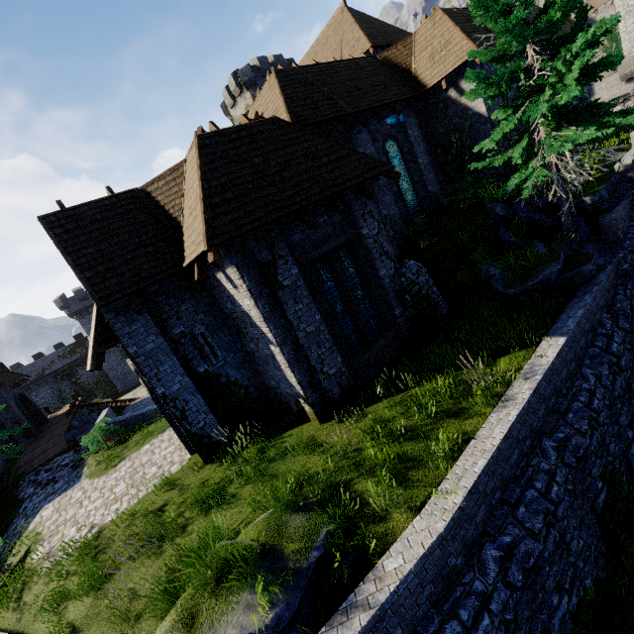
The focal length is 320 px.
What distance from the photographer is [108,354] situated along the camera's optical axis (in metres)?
49.9

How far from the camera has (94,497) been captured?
39.0 ft

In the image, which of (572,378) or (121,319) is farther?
(121,319)

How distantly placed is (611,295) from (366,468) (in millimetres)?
9982

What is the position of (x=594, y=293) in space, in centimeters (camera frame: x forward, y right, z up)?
(948, 831, 70)

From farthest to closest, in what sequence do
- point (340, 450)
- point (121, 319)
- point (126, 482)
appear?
point (126, 482), point (121, 319), point (340, 450)

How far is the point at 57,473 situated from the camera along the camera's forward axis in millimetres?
16469

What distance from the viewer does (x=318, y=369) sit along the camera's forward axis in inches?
364

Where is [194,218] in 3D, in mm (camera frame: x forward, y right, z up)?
(8836, -3410, 2747)

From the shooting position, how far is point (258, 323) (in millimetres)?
8969

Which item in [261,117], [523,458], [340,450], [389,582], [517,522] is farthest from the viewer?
[261,117]

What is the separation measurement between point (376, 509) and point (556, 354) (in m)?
5.82

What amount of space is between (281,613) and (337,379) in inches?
218

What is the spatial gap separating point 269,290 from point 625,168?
14.5 meters

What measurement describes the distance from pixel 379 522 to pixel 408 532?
0.72 meters

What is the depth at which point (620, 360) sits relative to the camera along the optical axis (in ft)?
28.7

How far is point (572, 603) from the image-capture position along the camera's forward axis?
609 cm

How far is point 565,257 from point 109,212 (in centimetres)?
1510

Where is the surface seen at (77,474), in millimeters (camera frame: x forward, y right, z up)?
(15016, -11332, -7437)

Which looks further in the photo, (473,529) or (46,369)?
(46,369)

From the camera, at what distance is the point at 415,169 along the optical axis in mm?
16766

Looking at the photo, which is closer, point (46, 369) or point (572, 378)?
point (572, 378)

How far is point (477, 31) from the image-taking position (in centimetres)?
1544
